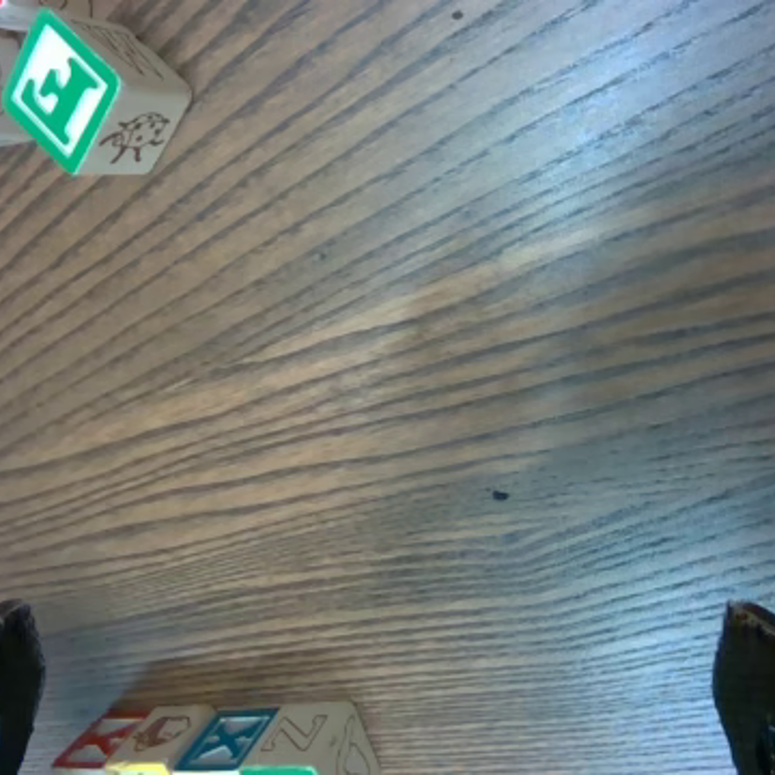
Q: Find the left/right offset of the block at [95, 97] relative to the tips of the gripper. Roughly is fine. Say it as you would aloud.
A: Left: three inches
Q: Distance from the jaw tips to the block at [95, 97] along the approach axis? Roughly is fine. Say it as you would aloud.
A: Four inches
